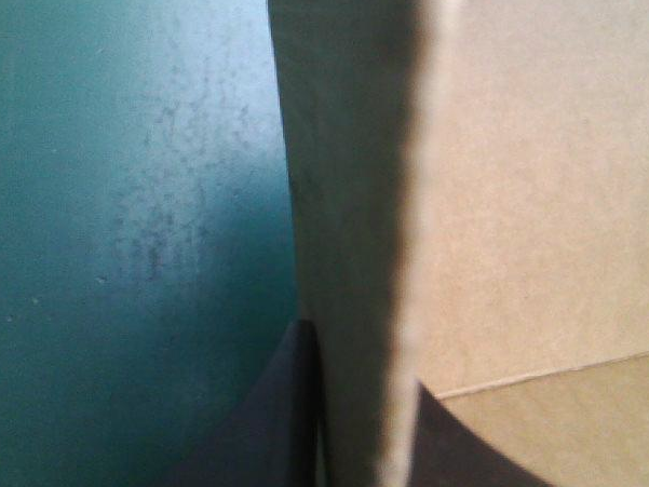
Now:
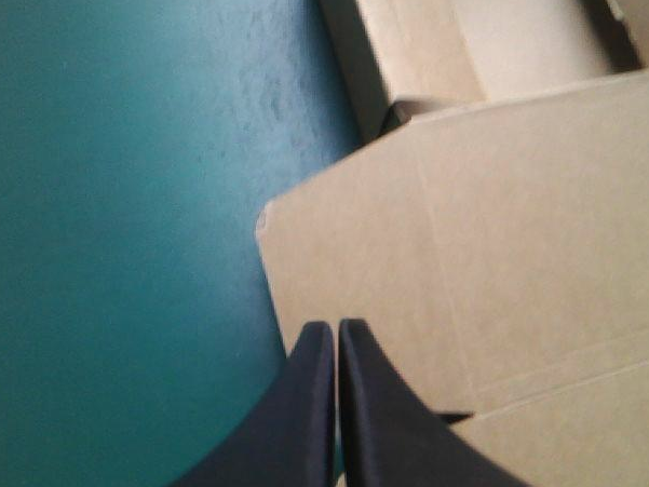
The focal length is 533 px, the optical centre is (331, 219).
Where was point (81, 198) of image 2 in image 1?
out of view
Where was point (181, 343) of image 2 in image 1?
out of view
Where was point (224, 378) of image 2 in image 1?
out of view
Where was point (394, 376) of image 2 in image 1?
on the gripper
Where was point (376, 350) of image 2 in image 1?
on the gripper
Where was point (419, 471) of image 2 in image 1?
on the gripper
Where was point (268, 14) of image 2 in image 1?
[187, 126]
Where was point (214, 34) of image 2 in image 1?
[99, 135]
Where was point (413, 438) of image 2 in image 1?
on the gripper
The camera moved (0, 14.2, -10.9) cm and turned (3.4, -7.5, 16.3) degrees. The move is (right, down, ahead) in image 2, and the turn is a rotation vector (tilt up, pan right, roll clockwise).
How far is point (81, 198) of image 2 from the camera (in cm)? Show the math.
In image 1: out of view, so can't triangulate
Depth: about 36.1 cm
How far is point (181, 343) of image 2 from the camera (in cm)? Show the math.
In image 1: out of view, so can't triangulate
Depth: about 34.9 cm
